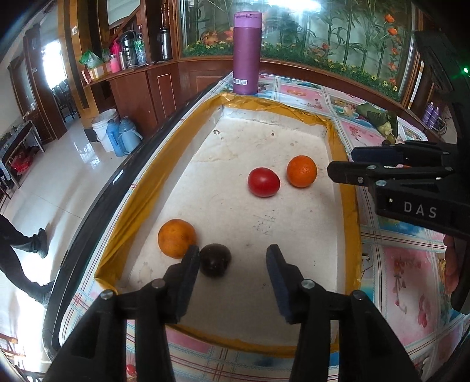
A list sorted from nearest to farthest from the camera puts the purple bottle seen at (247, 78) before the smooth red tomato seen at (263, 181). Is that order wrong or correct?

wrong

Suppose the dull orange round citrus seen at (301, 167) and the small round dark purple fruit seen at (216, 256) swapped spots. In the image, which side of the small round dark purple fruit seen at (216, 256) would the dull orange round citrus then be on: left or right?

left

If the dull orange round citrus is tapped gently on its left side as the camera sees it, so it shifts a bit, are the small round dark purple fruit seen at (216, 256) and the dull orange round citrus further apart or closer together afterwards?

further apart

